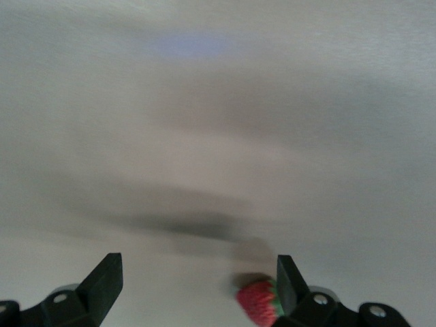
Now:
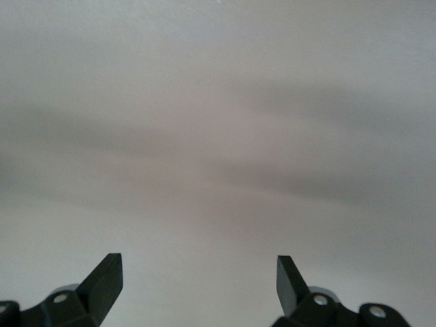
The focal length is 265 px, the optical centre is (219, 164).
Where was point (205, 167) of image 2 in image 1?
[8, 197]
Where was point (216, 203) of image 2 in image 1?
[51, 263]
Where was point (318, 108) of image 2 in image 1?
[227, 64]
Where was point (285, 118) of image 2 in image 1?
[157, 88]
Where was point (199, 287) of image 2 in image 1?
out of view
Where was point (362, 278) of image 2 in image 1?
out of view
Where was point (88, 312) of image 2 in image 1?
on the gripper
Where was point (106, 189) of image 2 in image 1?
out of view
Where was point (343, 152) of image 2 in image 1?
[288, 164]
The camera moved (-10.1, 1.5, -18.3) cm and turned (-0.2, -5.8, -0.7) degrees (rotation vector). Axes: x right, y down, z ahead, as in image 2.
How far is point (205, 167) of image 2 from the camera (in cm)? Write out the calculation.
In image 1: (8, 197)
Lens distortion: small
Corrected for the turn = (8, 197) rotated by (0.2, 5.8, 0.7) degrees = (48, 192)
Parallax in x = 48 - 205 = -157 px
Pixels from centre = 48 - 219 = -171 px
Depth = (focal length * move right - pixels from centre * move ahead) / parallax = (265 * (-10.1) - (-171) * (-18.3)) / (-157) = (-2676.5 - 3129.3) / (-157) = -5805.8 / (-157) = 37.0 cm
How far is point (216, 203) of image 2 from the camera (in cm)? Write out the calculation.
In image 1: (51, 263)
Lens distortion: small
Corrected for the turn = (51, 263) rotated by (0.2, 5.8, 0.7) degrees = (86, 255)
Parallax in x = 86 - 216 = -130 px
Pixels from centre = 86 - 219 = -133 px
Depth = (focal length * move right - pixels from centre * move ahead) / parallax = (265 * (-10.1) - (-133) * (-18.3)) / (-130) = (-2676.5 - 2433.9) / (-130) = -5110.4 / (-130) = 39.3 cm
